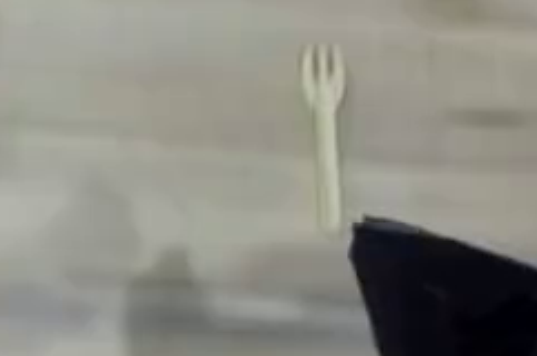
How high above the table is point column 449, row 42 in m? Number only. 0.000
